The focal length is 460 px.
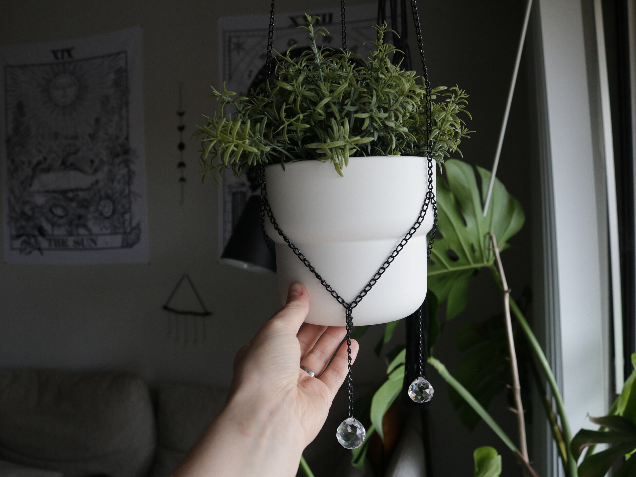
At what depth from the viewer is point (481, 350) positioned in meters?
1.26

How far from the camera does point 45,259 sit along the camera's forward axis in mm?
2338

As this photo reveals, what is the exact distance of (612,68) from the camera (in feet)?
3.73

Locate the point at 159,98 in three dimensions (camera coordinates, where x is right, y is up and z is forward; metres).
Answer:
(-0.73, 0.64, 2.11)

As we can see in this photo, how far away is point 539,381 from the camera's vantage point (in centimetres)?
107

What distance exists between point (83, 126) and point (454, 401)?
2.07 metres

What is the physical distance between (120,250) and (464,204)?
5.79 feet

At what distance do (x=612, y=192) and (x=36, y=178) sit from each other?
246 centimetres

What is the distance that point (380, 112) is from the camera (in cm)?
41

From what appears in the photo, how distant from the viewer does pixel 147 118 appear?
2134 millimetres

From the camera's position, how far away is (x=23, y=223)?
236 cm

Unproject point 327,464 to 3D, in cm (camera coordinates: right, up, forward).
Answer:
(4, -85, 171)

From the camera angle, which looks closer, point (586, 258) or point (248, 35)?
point (586, 258)

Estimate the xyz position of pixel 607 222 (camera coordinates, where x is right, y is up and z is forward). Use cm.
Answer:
(68, 4, 105)

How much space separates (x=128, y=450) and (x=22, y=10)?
85.6 inches

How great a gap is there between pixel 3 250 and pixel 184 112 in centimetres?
126

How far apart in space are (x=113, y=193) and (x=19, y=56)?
0.88 m

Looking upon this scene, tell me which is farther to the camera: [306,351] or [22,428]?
[22,428]

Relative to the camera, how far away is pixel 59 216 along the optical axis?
2.29 metres

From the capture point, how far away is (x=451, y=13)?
5.62 feet

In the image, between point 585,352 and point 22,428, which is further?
point 22,428

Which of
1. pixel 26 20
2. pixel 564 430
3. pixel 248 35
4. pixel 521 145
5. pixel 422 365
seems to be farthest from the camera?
pixel 26 20

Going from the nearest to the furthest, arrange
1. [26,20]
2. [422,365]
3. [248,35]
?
[422,365]
[248,35]
[26,20]
